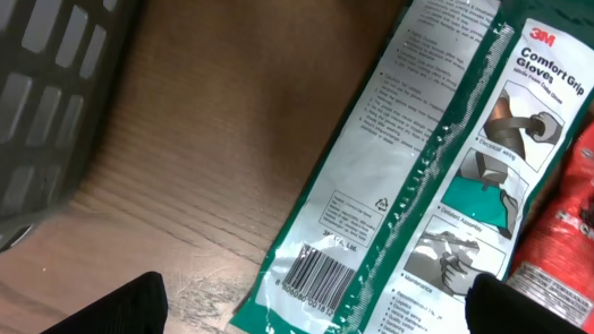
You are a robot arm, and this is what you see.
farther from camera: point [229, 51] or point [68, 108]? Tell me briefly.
For point [229, 51] versus point [68, 108], the deeper object is point [229, 51].

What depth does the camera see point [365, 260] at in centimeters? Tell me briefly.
Point [365, 260] is at a depth of 22.5 centimetres.

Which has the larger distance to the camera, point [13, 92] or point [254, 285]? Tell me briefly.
Comparing how far point [13, 92] and point [254, 285] are from the camera, the farther is point [254, 285].

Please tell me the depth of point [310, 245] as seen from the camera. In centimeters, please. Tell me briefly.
Along the camera's viewing axis, point [310, 245] is 22.8 centimetres out.

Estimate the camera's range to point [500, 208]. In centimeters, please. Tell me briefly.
The distance from the camera to point [500, 208] is 21.9 centimetres.

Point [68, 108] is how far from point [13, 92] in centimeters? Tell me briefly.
The estimated distance from point [68, 108] to point [13, 92] is 4.2 centimetres.

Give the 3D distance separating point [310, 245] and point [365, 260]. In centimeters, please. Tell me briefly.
The distance separating point [310, 245] and point [365, 260] is roughly 3.6 centimetres.

